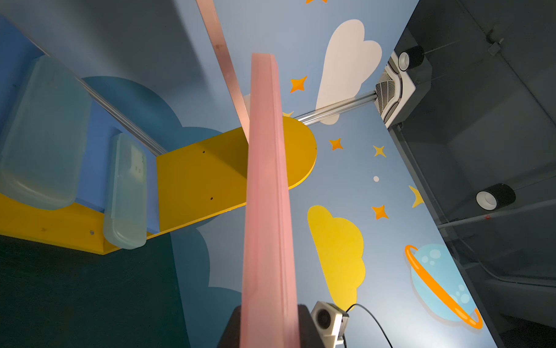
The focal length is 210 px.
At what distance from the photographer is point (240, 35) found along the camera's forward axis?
0.514 metres

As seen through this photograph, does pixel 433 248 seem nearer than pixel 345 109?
Yes

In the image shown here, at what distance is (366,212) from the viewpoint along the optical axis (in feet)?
2.537

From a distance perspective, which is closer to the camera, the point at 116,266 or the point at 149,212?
the point at 149,212

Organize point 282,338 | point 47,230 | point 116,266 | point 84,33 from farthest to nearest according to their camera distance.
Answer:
1. point 116,266
2. point 84,33
3. point 47,230
4. point 282,338

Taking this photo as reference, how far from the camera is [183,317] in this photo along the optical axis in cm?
64.8

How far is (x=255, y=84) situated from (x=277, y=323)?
4.64 inches

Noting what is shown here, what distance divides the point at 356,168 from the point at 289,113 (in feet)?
1.100

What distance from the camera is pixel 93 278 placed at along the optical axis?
406 millimetres

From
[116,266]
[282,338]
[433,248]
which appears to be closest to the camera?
[282,338]

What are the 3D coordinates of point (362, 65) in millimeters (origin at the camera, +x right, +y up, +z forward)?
(287, 340, 739)

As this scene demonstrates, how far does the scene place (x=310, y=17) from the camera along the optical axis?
1.750 ft

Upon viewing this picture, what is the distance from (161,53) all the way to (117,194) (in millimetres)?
324

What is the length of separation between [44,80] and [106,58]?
0.221 m

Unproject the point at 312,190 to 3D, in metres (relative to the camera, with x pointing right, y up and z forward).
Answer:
(0.138, -0.065, 0.813)

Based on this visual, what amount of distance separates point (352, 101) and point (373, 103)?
0.099 meters

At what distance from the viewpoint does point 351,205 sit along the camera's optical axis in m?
0.784

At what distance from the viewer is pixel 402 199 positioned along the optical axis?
2.552 ft

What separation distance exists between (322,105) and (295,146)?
44.2 cm

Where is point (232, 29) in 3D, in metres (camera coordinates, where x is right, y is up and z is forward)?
(-0.105, 0.304, 0.495)

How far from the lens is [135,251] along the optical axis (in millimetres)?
546

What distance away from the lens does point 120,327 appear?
425 millimetres
